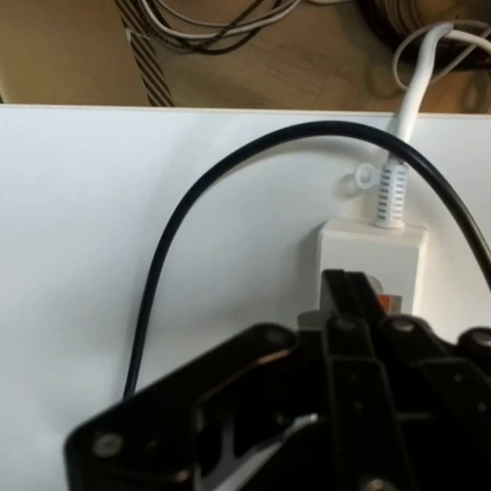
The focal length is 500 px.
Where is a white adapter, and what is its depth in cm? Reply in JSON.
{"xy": [364, 247], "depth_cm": 23.0}
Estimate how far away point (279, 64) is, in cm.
95.1
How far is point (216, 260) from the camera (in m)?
0.30
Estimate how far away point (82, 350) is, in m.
0.35
